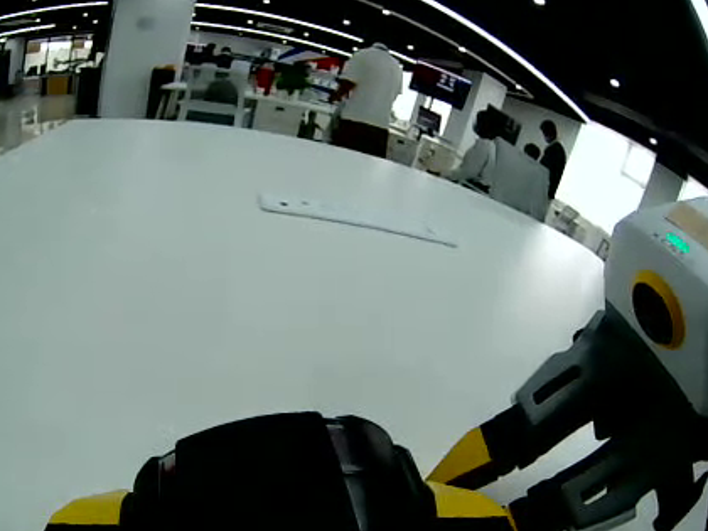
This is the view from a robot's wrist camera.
Please identify which of the spot at pixel x=349, y=184 and the black tape measure located at x=268, y=506 is nearest the camera.
[A] the spot at pixel x=349, y=184
[B] the black tape measure located at x=268, y=506
Answer: [B] the black tape measure located at x=268, y=506
Tell me the distance between the camera and the spot at pixel x=203, y=316.
[A] 0.43 metres
[B] 0.30 metres
[C] 0.15 metres
[D] 0.21 metres
Answer: [D] 0.21 metres
How far from the black tape measure located at x=268, y=506 is the spot at pixel x=484, y=209?
[A] 0.52 metres
[B] 1.94 metres
[C] 3.76 metres
[D] 1.00 metres
Answer: [D] 1.00 metres
depth check: the spot at pixel x=484, y=209 vs the spot at pixel x=272, y=166, which is farther
[A] the spot at pixel x=272, y=166
[B] the spot at pixel x=484, y=209
Answer: [B] the spot at pixel x=484, y=209
Camera-to-spot at pixel x=31, y=316 range?
[A] 0.09 metres
[B] 0.15 metres
Answer: [B] 0.15 metres
Camera distance of the spot at pixel x=579, y=445?
[A] 0.46 metres
[B] 0.23 metres
[C] 0.94 metres
Answer: [B] 0.23 metres
